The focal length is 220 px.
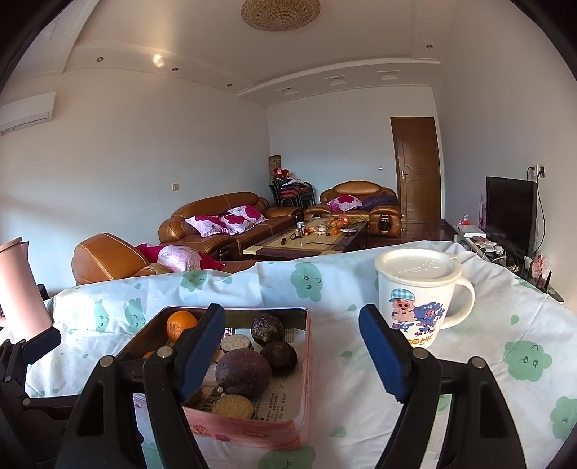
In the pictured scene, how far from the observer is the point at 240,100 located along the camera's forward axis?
3.55 meters

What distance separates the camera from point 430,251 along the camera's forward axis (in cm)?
22.9

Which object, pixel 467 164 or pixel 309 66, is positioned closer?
pixel 467 164

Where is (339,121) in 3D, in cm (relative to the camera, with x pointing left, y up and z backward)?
(-96.2, 253.8, -381.9)

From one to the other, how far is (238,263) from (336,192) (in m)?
2.82

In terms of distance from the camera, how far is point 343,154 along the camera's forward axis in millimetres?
3996

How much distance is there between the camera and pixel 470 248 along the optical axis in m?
1.37

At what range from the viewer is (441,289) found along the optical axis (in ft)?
0.55

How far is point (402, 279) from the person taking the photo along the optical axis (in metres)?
0.18

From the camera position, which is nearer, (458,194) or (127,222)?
(127,222)

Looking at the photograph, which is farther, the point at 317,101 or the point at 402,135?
the point at 317,101

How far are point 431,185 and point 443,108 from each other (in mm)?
1573

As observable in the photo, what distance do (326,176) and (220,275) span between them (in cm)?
427.8

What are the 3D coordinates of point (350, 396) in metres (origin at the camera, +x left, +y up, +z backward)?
(-0.055, -0.136, -0.166)

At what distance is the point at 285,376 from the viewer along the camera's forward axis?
0.652 feet

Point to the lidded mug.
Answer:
(418, 299)

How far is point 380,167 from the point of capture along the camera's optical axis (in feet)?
12.48

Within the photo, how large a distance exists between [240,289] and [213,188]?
128.87 inches
